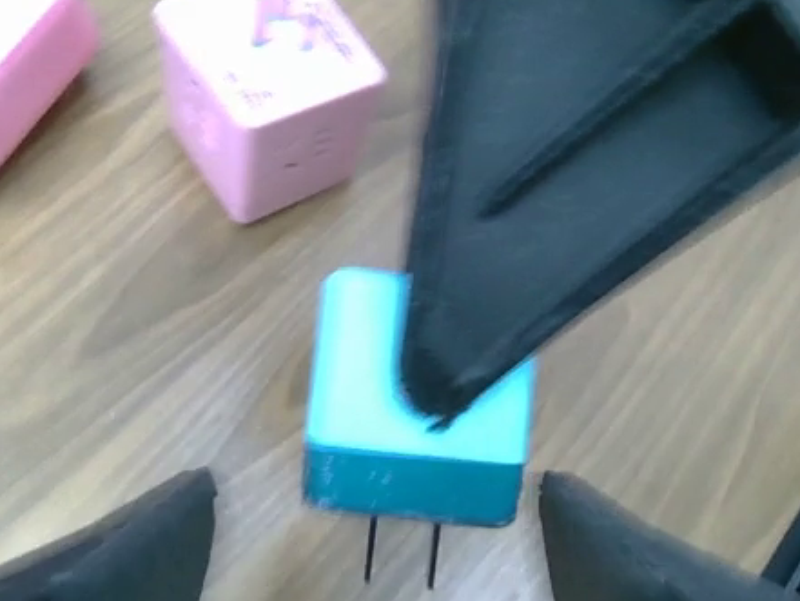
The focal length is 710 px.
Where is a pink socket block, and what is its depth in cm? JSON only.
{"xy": [276, 80], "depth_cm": 23.9}
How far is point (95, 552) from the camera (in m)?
0.100
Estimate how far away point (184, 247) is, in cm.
27.8
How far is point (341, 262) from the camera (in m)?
0.292
